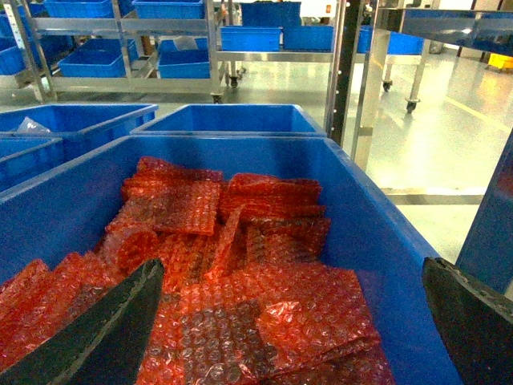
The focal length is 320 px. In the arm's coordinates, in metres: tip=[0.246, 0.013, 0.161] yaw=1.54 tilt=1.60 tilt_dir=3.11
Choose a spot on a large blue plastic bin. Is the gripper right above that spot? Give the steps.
Large blue plastic bin: pixel (378, 240)
Spot straight below the gripper: below the picture
Offset right in the picture ≈ 0.085 m
Offset up in the picture ≈ 0.139 m
Picture right, in the arm's axes = (cos(yaw), sin(yaw)) = (cos(1.54), sin(1.54)) = (0.031, 1.000)
Picture up, in the arm's axes = (-sin(yaw), cos(yaw)) = (-1.000, 0.031)
Move = offset right × picture right + offset up × picture up = 0.085 × (0.031, 1.000) + 0.139 × (-1.000, 0.031) = (-0.136, 0.089) m
Target = tip + move = (0.246, 0.013) + (-0.136, 0.089) = (0.110, 0.102) m
Length of the move = √((-0.136)² + 0.089²) = 0.163 m
Lined up (within 0.02 m)? 0.163 ≥ 0.02, so no
